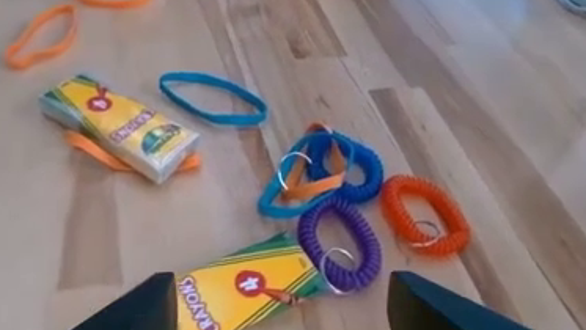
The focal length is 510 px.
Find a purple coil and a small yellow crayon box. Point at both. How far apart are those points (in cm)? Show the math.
Purple coil: pixel (347, 280), depth ~ 25.8 cm
Small yellow crayon box: pixel (242, 289), depth ~ 24.2 cm
Gap in the image plane ~ 5.3 cm
Depth gap = 25.8 - 24.2 = 1.6 cm
Distance = sqrt(gap in the image plane**2 + depth gap**2) = sqrt(5.3**2 + 1.6**2) = 5.5 cm
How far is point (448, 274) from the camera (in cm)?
27.5
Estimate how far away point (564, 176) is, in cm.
33.3
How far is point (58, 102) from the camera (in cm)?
30.5
